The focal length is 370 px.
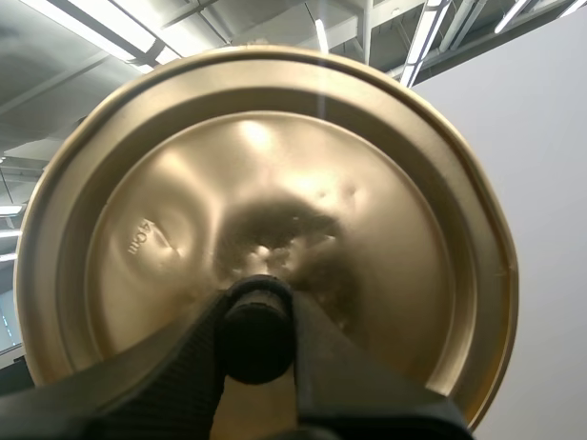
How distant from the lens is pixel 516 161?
434 mm

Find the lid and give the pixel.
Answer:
[274, 178]

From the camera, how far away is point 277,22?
11.210 ft

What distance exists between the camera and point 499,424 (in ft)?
1.518

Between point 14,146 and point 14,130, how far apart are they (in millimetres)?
318

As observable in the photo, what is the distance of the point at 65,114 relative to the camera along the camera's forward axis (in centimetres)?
353.5

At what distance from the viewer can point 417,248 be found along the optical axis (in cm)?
15.4

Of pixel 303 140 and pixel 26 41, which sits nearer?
pixel 303 140

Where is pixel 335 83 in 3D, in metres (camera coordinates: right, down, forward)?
(0.017, -0.055, 0.148)

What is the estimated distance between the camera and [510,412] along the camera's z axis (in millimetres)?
459

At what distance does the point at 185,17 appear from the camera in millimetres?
2835

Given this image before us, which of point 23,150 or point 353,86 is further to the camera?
point 23,150

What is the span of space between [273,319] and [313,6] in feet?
12.142

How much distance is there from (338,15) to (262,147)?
387.8 cm

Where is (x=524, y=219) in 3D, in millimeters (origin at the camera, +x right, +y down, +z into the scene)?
(276, -1, 437)

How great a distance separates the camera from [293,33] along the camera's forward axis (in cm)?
348.7

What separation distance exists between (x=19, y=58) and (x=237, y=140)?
3365mm

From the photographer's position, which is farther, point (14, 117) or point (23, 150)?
point (23, 150)
